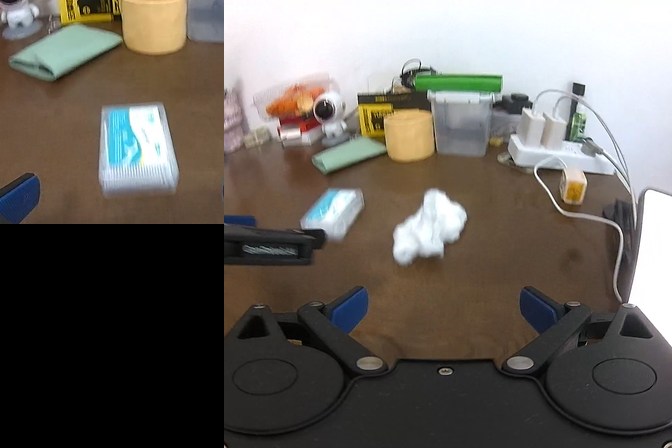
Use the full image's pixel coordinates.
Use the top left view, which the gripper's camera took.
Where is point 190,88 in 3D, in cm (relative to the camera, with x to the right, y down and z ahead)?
(9.0, -2.7, 31.7)

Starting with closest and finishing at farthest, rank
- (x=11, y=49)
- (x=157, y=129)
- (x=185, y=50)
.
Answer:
1. (x=157, y=129)
2. (x=185, y=50)
3. (x=11, y=49)

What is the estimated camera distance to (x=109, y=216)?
19.8cm

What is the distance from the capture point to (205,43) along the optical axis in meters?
0.407

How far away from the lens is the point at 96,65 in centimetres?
37.5

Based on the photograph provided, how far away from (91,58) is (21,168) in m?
0.202

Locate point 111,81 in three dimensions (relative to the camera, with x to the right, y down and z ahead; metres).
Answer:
(-0.001, -0.036, 0.340)

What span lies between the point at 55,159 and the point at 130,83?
0.445 feet

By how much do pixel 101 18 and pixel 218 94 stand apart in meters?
0.280

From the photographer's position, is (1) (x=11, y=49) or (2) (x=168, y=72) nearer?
(2) (x=168, y=72)

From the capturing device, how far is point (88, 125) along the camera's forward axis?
28.1cm

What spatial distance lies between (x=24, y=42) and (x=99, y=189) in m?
0.332

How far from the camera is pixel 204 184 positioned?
211 millimetres

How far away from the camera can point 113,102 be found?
0.307 metres

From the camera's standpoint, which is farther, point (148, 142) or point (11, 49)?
point (11, 49)

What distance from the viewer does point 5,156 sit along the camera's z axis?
25.5cm

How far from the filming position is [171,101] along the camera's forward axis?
11.82 inches
